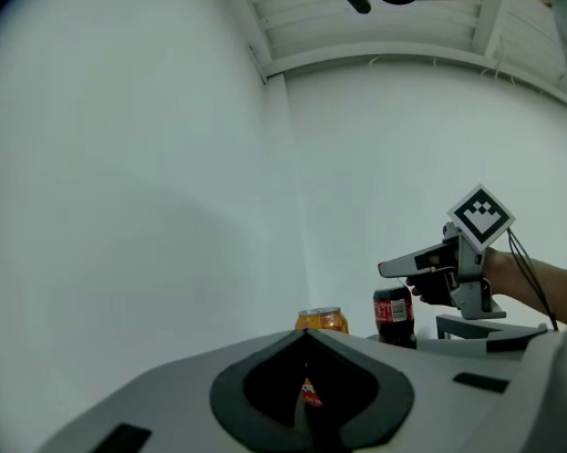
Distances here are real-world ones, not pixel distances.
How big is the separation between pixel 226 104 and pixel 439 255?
734 mm

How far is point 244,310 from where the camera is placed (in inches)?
16.23

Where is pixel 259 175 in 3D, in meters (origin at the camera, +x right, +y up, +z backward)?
(-0.105, 0.223, -0.724)

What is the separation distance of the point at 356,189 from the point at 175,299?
692 mm

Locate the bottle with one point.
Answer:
(392,317)

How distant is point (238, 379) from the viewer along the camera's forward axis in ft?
0.153

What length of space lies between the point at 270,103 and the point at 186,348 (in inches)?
49.15

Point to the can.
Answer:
(321, 319)

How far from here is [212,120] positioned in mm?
448

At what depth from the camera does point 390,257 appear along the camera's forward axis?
1.737 ft

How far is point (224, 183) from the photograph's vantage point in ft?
1.525

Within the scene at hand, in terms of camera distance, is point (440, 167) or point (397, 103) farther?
point (397, 103)

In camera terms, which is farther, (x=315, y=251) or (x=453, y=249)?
(x=315, y=251)

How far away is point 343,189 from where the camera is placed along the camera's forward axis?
670 millimetres

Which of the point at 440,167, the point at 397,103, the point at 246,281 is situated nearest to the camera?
the point at 246,281

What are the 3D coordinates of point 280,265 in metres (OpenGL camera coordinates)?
(-0.011, -0.139, -0.589)

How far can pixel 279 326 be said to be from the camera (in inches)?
20.11

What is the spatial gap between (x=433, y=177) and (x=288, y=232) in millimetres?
682

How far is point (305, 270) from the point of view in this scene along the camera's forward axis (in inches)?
22.11
